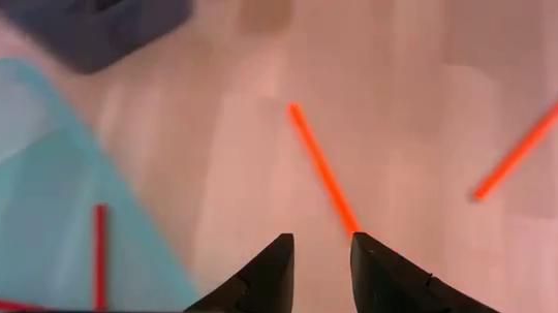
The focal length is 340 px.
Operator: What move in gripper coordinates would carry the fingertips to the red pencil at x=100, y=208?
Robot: left by 15.5 cm, down by 4.3 cm, forward by 13.3 cm
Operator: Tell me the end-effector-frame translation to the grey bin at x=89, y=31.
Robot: left by 16.0 cm, up by 8.2 cm, forward by 17.1 cm
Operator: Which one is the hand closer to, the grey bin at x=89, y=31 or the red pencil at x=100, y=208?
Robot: red pencil
